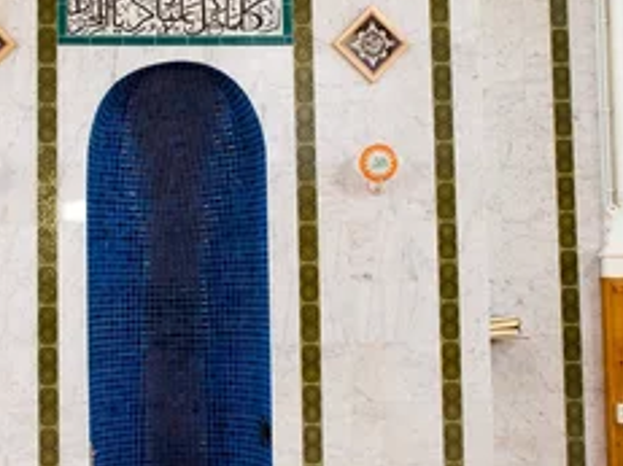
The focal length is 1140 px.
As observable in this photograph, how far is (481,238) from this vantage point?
5330mm

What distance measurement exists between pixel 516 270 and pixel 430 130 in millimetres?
917

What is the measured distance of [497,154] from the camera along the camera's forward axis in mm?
5776

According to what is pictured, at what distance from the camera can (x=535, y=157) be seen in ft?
19.0

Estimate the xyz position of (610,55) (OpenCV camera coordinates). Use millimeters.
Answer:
(1475, -889, 5854)

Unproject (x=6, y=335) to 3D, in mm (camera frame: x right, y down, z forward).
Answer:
(-1354, 458, 4984)

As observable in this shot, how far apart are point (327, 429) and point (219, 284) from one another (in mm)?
909

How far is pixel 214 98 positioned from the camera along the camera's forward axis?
543 centimetres

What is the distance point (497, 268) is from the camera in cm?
575

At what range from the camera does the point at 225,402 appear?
18.4 feet

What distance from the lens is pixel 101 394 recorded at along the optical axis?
526 cm

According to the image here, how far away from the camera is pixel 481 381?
531cm

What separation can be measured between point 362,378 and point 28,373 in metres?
1.50

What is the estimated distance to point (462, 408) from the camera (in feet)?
17.4

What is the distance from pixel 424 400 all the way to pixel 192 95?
1.79 meters

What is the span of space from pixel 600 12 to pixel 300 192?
1.85 m

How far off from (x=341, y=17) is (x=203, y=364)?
1829 mm

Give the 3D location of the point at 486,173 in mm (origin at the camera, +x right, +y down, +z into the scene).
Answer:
(854, -296, 5762)
